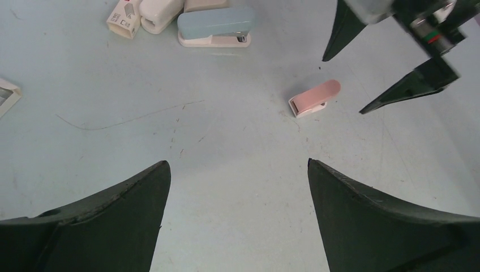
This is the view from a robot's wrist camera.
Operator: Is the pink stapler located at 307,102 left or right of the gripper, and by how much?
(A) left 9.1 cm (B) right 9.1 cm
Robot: (B) right 9.1 cm
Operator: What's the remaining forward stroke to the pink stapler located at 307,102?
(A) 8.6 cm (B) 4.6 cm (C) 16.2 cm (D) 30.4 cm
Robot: (C) 16.2 cm
